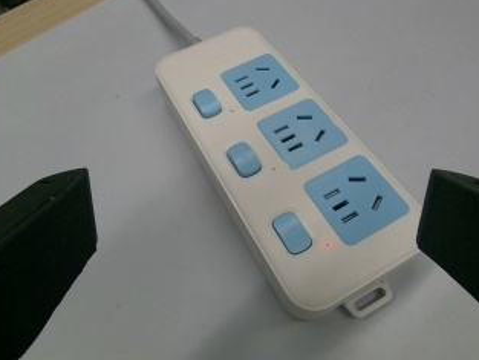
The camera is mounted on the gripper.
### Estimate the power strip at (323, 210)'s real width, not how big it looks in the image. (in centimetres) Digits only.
7.1

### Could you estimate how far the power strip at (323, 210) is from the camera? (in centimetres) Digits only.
14.6

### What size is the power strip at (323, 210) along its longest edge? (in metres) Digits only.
0.172

